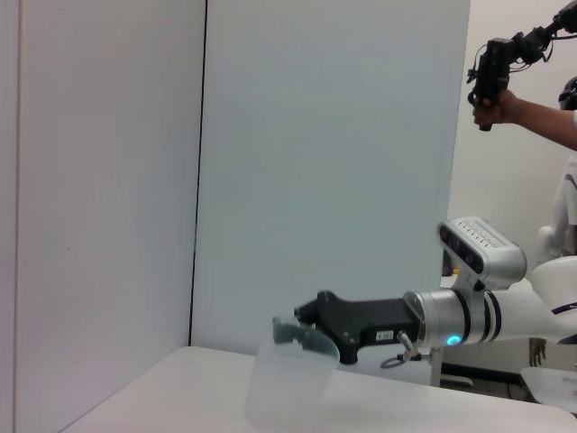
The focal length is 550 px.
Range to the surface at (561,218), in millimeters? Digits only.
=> 2129
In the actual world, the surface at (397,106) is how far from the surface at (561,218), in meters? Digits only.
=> 1.607
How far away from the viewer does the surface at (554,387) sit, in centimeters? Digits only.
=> 216.9
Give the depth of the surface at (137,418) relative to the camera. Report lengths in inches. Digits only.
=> 26.4
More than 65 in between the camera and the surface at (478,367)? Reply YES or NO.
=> YES
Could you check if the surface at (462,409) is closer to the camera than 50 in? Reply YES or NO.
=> YES
